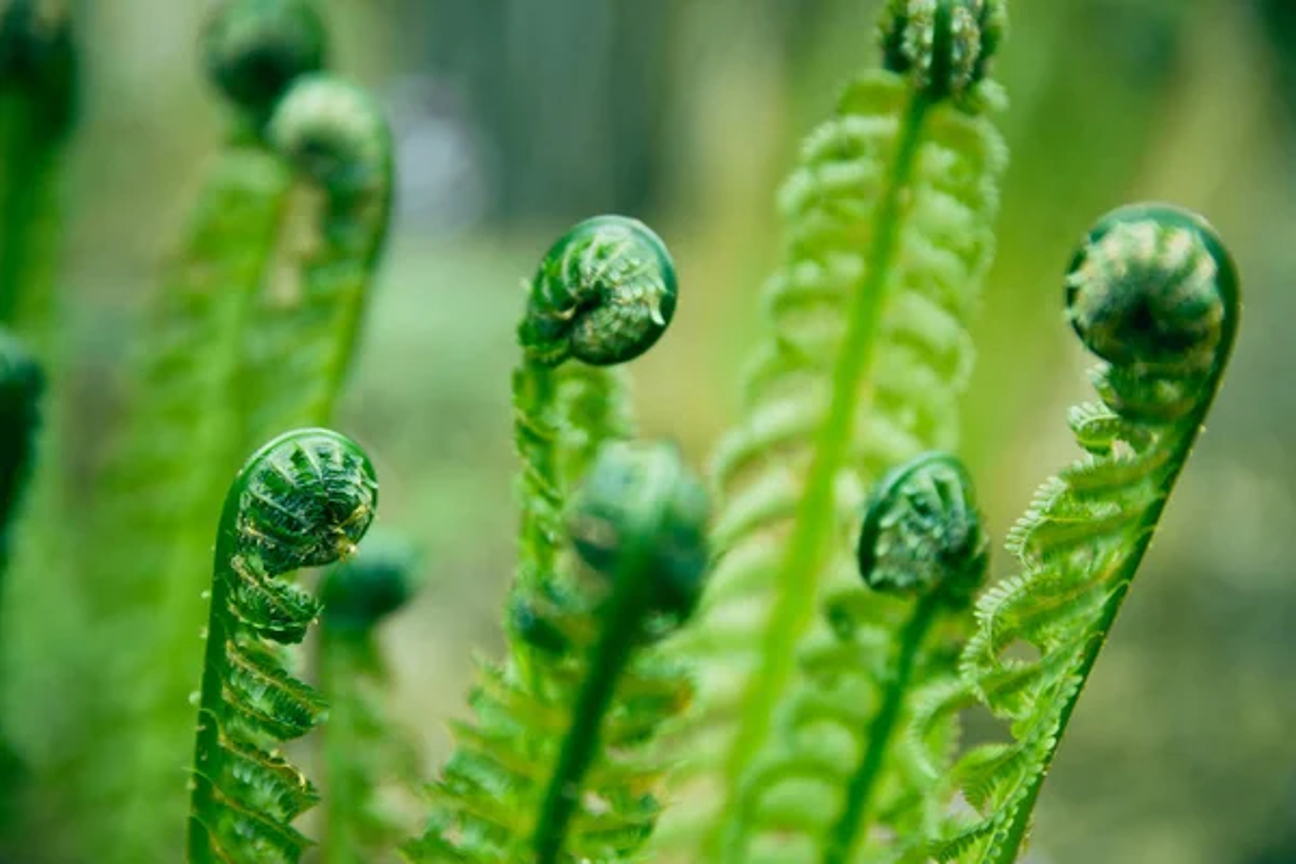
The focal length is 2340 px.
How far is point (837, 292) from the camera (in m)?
0.505
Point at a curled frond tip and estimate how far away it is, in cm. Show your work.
Position in the image: (601, 294)
Edge pixels: (530, 357), (659, 240)
Size in the image = sqrt((659 - 530)**2 + (357 - 240)**2) = 174 px
Actual size ~ 3.0 cm
Depth = focal length * actual size / size in the image = 2340 * 3.0 / 174 = 40.3 cm
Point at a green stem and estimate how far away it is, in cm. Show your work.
Position in the image: (824, 484)
Edge pixels: (720, 854), (921, 96)
Size in the image = sqrt((921 - 720)**2 + (854 - 96)**2) = 784 px
Actual size ~ 17.3 cm
Depth = focal length * actual size / size in the image = 2340 * 17.3 / 784 = 51.6 cm
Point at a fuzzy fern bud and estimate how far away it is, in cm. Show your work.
Position in the image: (644, 521)
Edge pixels: (608, 446), (690, 612)
Size in the image = sqrt((690 - 608)**2 + (612 - 446)**2) = 185 px
Actual size ~ 2.8 cm
Depth = focal length * actual size / size in the image = 2340 * 2.8 / 185 = 35.4 cm
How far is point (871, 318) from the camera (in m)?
0.493
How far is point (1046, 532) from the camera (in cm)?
40.1
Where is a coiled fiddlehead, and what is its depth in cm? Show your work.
Position in the image: (1094, 504)
Edge pixels: (970, 860), (1191, 219)
Size in the image = sqrt((1191 - 970)**2 + (860 - 219)**2) = 678 px
Actual size ~ 11.5 cm
Depth = focal length * actual size / size in the image = 2340 * 11.5 / 678 = 39.7 cm
